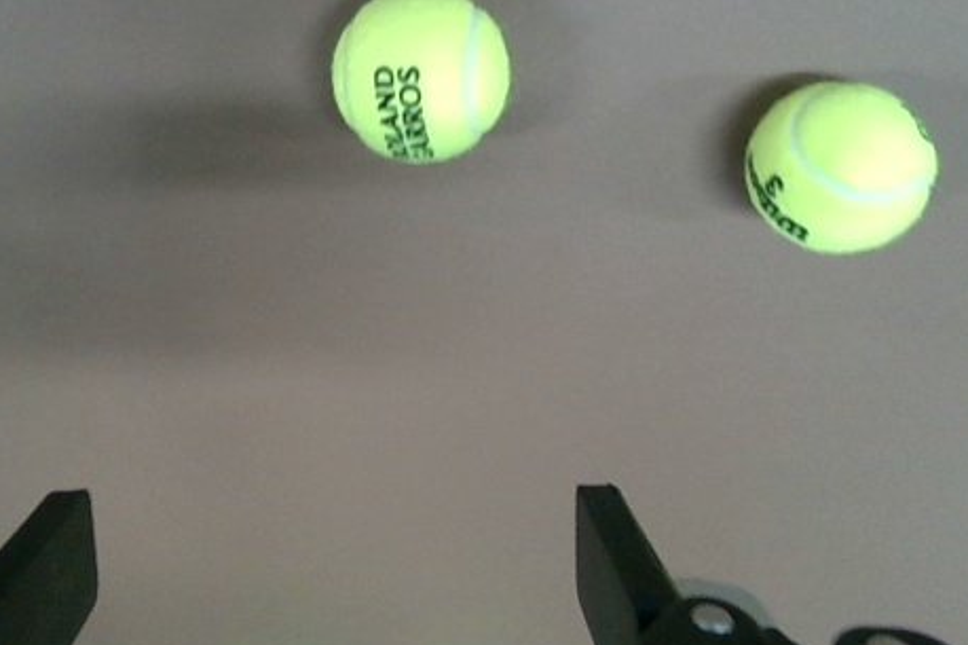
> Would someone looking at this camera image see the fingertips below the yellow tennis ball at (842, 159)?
Yes.
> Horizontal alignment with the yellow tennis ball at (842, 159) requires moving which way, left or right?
Right.
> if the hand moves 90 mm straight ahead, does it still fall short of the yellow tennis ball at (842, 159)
Yes.
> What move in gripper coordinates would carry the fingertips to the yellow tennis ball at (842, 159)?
180 mm to the right / 60 mm up / 144 mm forward.
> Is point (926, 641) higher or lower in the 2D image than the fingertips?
Lower.
